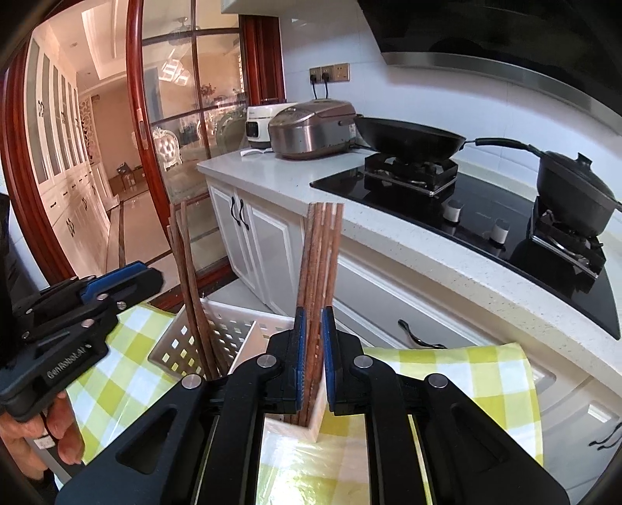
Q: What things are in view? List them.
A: Chopsticks, basket, checkered cloth, pans, stove, rice cooker, cabinets, grippers
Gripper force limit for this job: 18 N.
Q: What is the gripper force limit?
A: 18 N
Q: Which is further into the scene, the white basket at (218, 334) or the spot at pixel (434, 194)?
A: spot at pixel (434, 194)
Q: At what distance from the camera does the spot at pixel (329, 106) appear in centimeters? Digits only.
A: 73.5
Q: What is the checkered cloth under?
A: The checkered cloth is under the light-coloured basket.
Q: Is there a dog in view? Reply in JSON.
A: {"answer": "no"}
